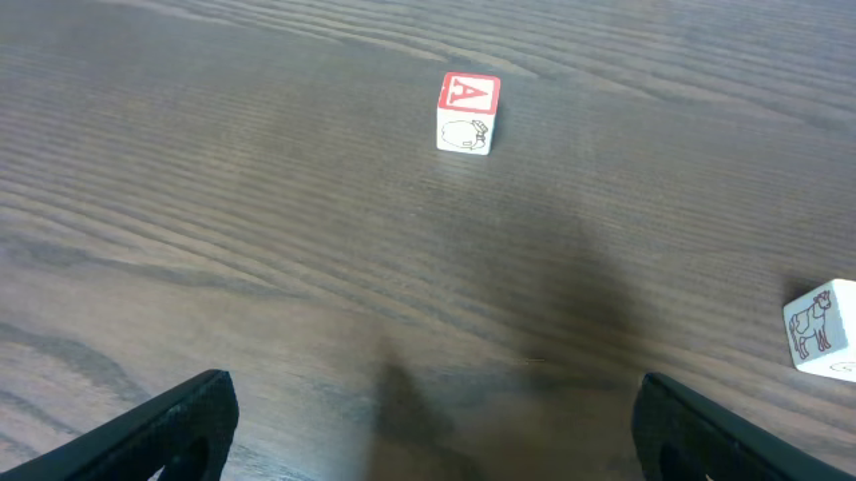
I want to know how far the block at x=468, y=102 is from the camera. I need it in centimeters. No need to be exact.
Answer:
Approximately 23 cm.
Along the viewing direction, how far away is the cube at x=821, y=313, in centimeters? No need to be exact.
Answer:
Approximately 17 cm.
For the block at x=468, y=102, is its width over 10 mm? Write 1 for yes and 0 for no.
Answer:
1
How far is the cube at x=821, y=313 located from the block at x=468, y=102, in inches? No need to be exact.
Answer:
Approximately 7 in.
